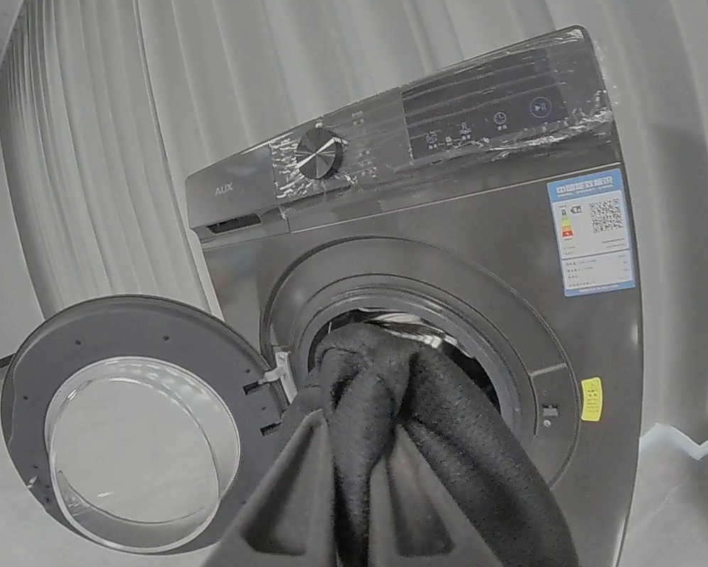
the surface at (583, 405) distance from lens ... 0.361 meters
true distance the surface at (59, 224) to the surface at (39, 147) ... 0.611 meters
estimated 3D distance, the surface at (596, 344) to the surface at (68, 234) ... 2.689 meters
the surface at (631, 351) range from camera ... 0.319 meters
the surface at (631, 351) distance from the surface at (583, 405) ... 0.080 meters
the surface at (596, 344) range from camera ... 0.335 meters
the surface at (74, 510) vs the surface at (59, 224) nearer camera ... the surface at (74, 510)
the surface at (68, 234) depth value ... 1.987 meters
